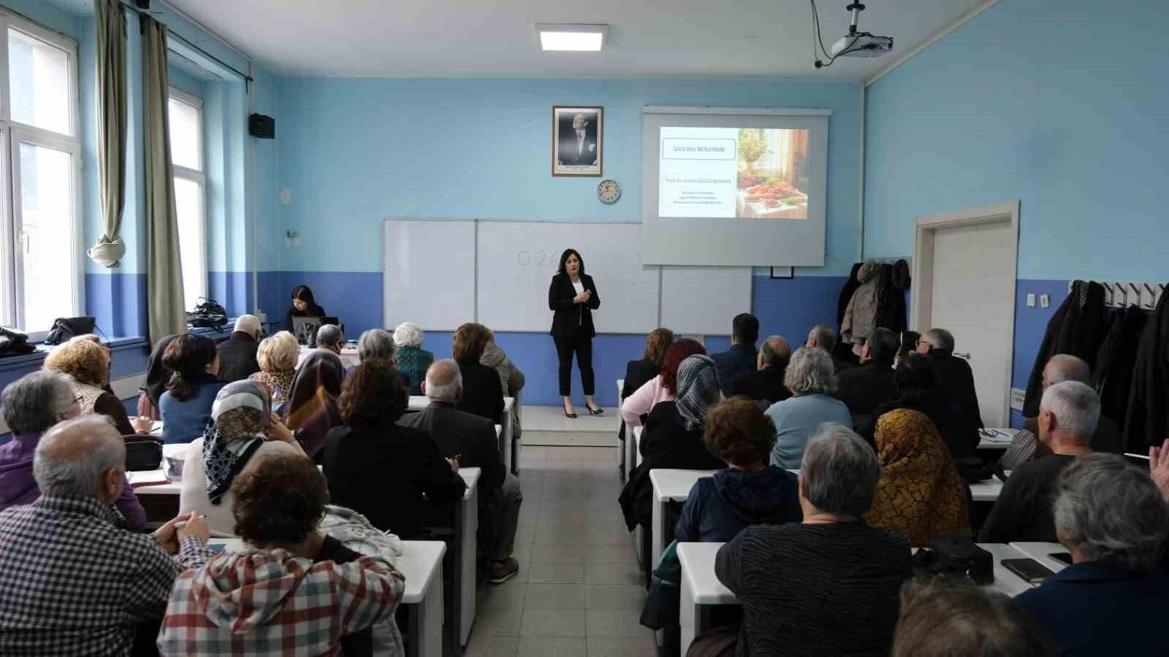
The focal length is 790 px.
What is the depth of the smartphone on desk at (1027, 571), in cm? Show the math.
Endpoints: (1000, 562), (1054, 573)
Actual size ≈ 15.2 cm
Size in the image = sqrt((1054 - 1000)^2 + (573 - 562)^2) = 55 px
Depth = focal length * actual size / size in the image = 790 * 15.2 / 55 = 218.3 cm
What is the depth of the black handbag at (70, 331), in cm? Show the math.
Endpoints: (45, 340), (96, 323)
Actual size ≈ 34.7 cm
Size in the image = sqrt((96 - 45)^2 + (340 - 323)^2) = 54 px
Depth = focal length * actual size / size in the image = 790 * 34.7 / 54 = 507.6 cm
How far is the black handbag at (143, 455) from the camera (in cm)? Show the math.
Endpoints: (125, 452), (162, 452)
Actual size ≈ 14.6 cm
Size in the image = 162 - 125 = 37 px
Depth = focal length * actual size / size in the image = 790 * 14.6 / 37 = 311.7 cm
